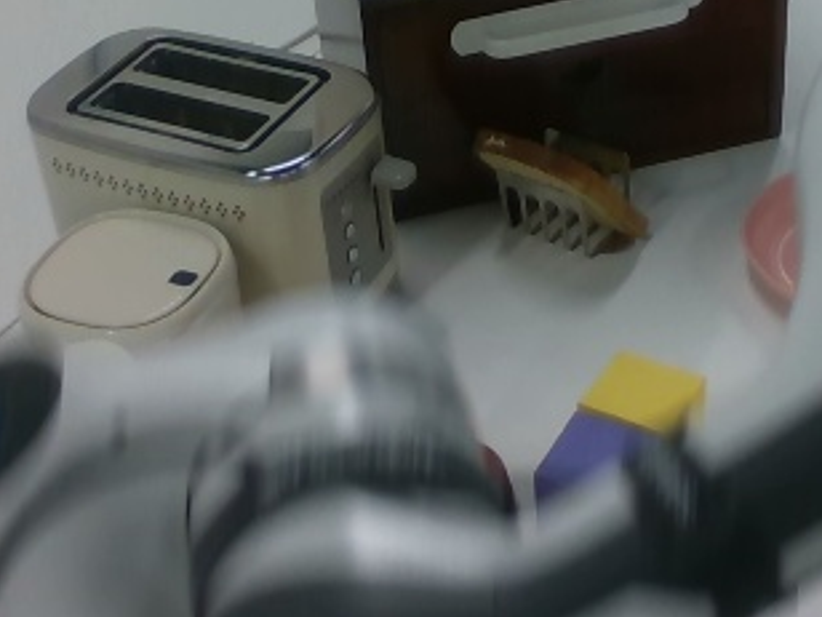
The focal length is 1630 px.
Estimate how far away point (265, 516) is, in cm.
45.2
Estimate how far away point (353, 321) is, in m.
0.508
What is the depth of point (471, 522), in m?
0.449
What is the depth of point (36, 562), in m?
0.468
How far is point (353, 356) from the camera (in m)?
0.494
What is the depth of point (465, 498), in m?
0.460
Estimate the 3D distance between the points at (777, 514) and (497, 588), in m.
0.075
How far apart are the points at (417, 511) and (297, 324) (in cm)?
8.4
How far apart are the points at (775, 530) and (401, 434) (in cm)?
10.9
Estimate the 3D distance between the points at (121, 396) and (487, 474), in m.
0.111
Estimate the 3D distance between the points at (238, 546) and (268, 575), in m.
0.019
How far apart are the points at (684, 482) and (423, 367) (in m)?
0.107
